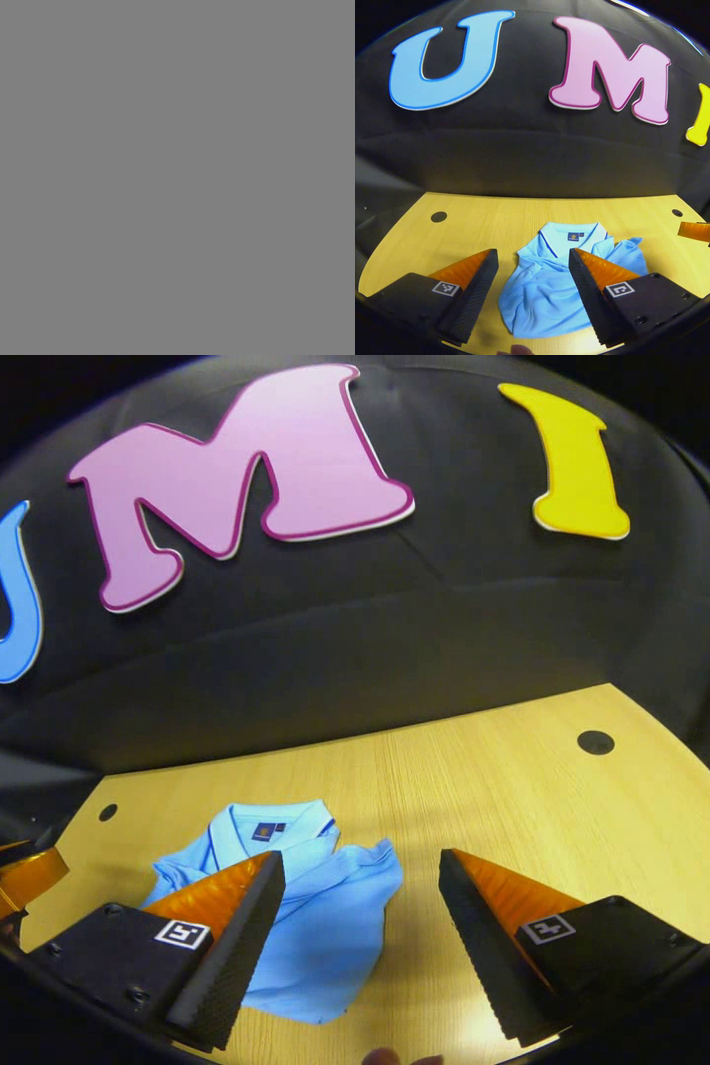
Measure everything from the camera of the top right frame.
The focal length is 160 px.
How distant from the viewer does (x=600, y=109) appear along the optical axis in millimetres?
305

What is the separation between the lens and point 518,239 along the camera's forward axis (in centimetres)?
35.5

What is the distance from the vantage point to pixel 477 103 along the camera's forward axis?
0.959ft

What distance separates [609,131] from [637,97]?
5.17 inches

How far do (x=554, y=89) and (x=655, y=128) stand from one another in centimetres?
29.7

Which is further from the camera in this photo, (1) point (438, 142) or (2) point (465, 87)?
(1) point (438, 142)

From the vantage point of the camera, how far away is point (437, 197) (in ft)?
1.61

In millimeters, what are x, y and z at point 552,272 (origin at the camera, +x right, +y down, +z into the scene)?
(38, 214, 260)

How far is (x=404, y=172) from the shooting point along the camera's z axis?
15.79 inches

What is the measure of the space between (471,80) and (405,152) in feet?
1.00

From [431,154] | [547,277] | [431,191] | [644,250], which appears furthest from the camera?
[431,191]

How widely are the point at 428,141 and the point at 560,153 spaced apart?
0.35 metres

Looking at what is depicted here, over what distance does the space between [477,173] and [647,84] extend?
0.54 m

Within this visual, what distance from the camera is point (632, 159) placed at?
38.6cm

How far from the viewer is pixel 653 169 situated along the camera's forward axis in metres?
0.41

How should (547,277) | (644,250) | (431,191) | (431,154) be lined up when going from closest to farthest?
(547,277), (644,250), (431,154), (431,191)

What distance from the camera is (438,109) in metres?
0.29

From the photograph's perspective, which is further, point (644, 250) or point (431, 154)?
point (431, 154)

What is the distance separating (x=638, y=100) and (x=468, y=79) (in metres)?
0.39

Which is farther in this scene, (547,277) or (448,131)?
(448,131)

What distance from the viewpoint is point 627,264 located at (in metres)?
0.25

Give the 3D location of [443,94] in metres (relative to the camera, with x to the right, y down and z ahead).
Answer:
(-0.194, -0.207, 0.260)

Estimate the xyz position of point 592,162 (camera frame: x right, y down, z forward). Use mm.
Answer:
(161, -46, 401)
